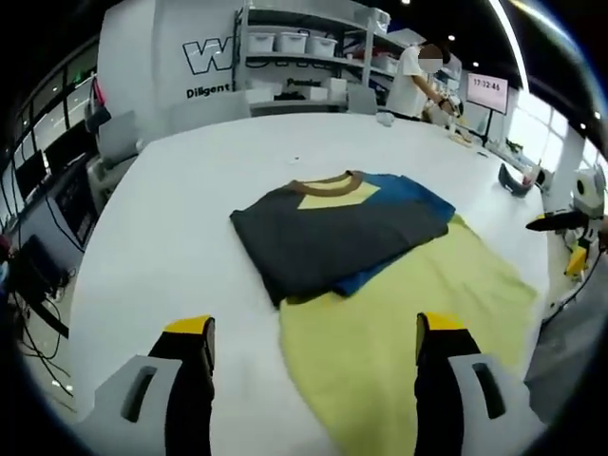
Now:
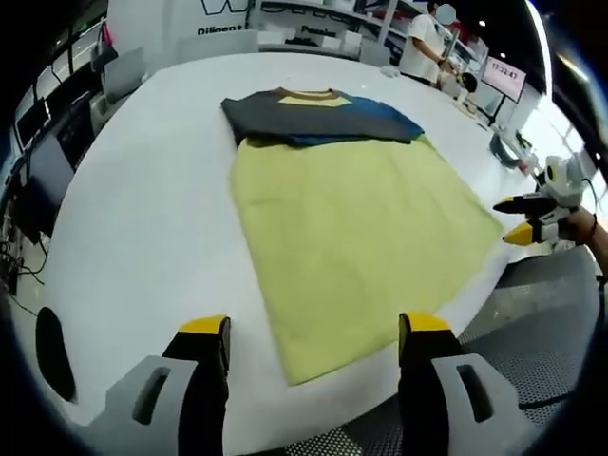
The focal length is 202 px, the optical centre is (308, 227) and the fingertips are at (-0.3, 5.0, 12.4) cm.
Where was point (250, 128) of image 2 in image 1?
[283, 277]
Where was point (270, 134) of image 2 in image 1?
[310, 286]
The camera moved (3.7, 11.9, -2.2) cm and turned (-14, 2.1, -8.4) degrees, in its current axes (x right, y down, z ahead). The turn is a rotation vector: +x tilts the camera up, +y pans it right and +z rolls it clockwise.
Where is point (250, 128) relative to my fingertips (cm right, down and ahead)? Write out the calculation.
In image 1: (283, 277)
Lens distortion: too large to triangulate
Depth by eye ≈ 22.6 cm
Right of the camera ≈ -7.4 cm
Down from the camera ≈ -12.5 cm
From the fingertips = (right, down, depth) − fingertips = (-7.4, -12.5, 22.6) − (-0.3, 5.0, 12.4) = (-7.1, -17.5, 10.2) cm
Between the fingers? no
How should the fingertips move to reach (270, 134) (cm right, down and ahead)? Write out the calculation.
In image 1: (310, 286)
Lens distortion: too large to triangulate
Depth by eye ≈ 22.0 cm
Right of the camera ≈ -4.6 cm
Down from the camera ≈ -11.2 cm
From the fingertips = (right, down, depth) − fingertips = (-4.6, -11.2, 22.0) − (-0.3, 5.0, 12.4) = (-4.3, -16.2, 9.6) cm
Between the fingers? no
